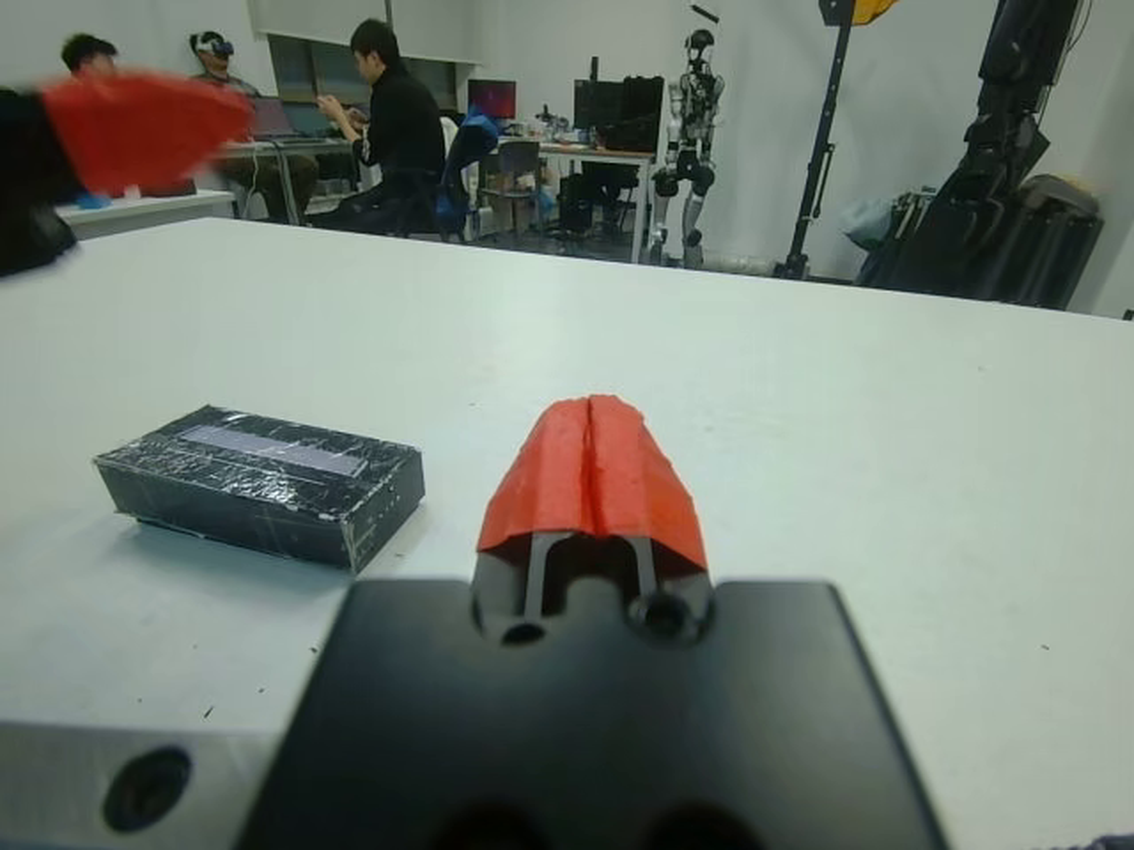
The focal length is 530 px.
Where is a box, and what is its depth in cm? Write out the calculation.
Position in the image: (259, 482)
Edges: (111, 450), (409, 515)
Span in the image = √((409 − 111)² + (515 − 450)²) = 305 px
True span ≈ 12.0 cm
Distance = focal length × true span ÷ span in the image = 530 × 12.0 ÷ 305 = 20.9 cm
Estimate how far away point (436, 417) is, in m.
0.309
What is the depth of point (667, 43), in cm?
333.9
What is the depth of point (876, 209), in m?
2.661
